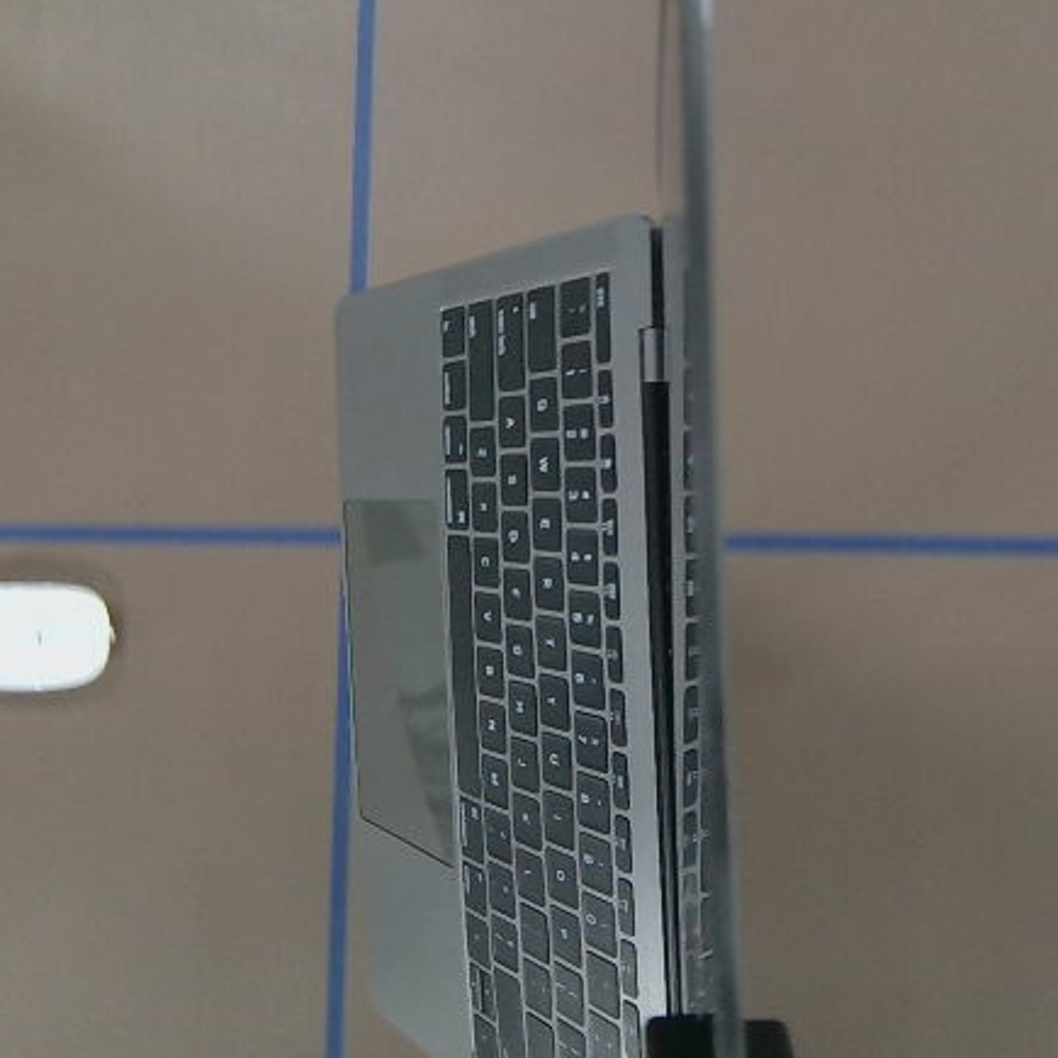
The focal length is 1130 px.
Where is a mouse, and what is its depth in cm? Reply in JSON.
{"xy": [20, 638], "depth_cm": 66.1}
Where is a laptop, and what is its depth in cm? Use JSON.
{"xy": [516, 648], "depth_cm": 30.5}
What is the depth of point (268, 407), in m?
0.65
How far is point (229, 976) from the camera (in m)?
0.64
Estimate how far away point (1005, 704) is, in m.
0.58
